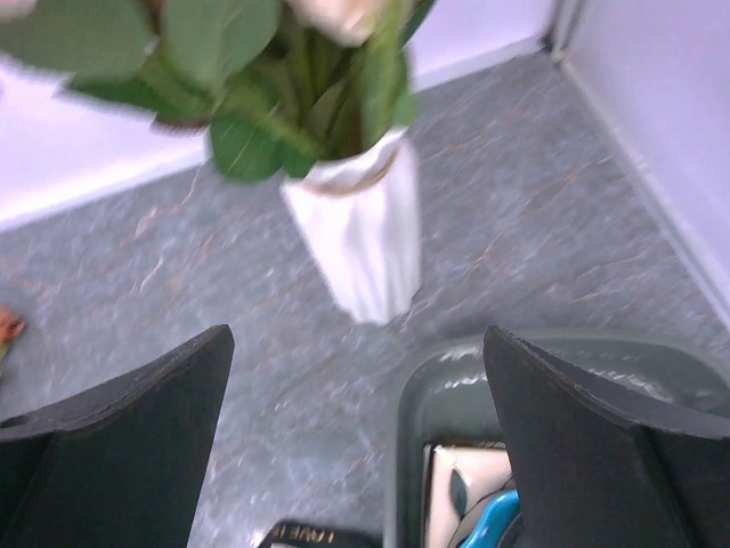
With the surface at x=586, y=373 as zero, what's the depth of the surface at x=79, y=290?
by 37.1 cm

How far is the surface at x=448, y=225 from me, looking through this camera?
The camera is 45.0 cm from the surface at x=448, y=225.

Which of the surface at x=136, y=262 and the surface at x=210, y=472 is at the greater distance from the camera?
the surface at x=136, y=262

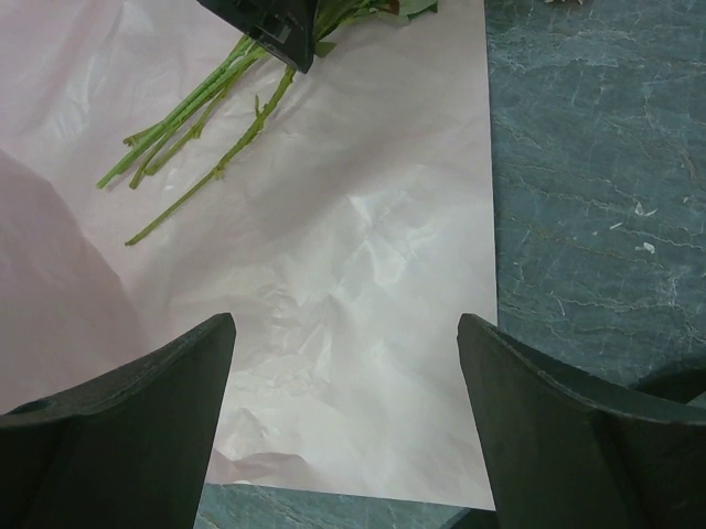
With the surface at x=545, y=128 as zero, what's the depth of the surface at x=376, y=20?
by 5.1 cm

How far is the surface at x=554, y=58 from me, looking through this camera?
The camera is 30.8 cm from the surface at x=554, y=58.

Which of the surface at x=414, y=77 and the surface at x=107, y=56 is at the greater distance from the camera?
the surface at x=107, y=56

